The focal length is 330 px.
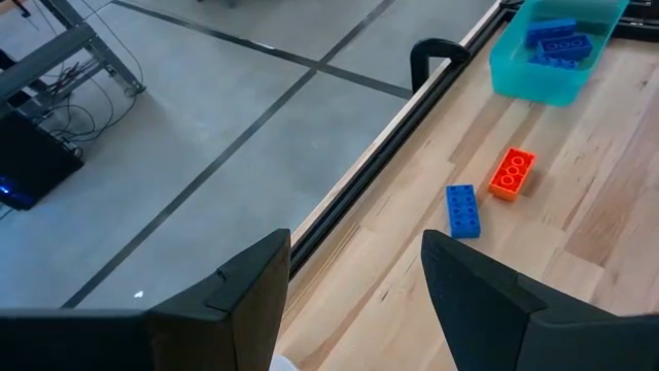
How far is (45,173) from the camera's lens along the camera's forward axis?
220.9 cm

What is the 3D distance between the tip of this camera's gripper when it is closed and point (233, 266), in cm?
4.6

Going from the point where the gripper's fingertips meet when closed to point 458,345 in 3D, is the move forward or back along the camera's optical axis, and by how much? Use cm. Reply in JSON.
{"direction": "back", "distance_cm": 2.6}

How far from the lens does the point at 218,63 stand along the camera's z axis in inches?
101.86

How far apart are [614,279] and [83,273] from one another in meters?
2.17

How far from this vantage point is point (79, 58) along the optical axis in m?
2.82

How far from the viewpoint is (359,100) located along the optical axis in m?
1.91

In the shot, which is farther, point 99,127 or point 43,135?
point 99,127

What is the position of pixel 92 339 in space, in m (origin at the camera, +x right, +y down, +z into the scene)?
(-0.026, 0.016, 0.035)

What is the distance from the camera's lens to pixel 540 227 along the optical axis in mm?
372

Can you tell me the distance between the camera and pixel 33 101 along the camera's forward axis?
8.145 ft

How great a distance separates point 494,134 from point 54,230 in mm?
2493

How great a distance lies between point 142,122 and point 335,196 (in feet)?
8.05

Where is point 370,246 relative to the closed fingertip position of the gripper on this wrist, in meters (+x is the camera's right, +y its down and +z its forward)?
(0.038, 0.053, 0.306)

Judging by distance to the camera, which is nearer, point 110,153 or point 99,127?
point 110,153

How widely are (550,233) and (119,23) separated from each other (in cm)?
434.9

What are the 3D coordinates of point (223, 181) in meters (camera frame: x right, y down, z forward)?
(-0.599, -0.037, 1.858)

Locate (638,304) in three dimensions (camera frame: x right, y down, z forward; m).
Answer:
(0.287, 0.108, 0.309)

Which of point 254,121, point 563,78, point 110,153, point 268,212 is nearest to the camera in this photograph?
point 563,78

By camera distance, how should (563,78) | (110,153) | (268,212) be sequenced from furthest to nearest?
(110,153) → (268,212) → (563,78)

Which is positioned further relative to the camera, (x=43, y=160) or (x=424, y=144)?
(x=43, y=160)

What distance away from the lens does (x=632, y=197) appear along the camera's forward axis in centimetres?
36.3

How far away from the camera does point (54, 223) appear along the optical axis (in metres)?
2.05

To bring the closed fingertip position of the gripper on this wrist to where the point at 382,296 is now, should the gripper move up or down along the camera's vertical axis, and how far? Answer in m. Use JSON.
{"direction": "down", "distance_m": 0.103}

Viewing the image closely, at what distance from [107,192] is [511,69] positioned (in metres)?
2.33

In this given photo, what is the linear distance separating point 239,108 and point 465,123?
6.359 feet

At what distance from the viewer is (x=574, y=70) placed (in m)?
0.41
